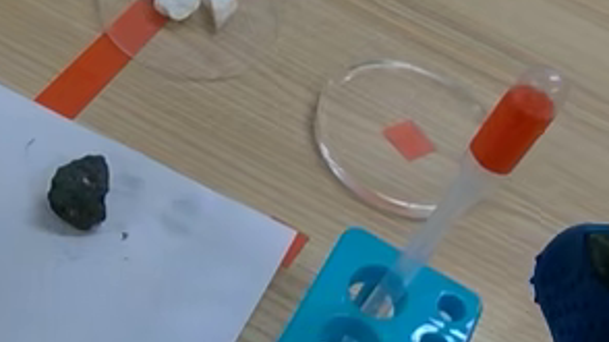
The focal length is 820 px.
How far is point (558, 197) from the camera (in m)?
0.381
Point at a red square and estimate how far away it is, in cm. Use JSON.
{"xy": [407, 135], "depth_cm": 38.0}
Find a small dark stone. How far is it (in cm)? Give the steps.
Pixel: (79, 183)
Edges: (78, 160), (78, 229)
Size in the image = 229 - 160 = 69 px
Physical size: about 2.6 cm
Depth = focal length * physical size / size in the image = 820 * 2.6 / 69 = 30.9 cm
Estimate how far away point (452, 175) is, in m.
0.372
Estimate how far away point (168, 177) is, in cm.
33.9
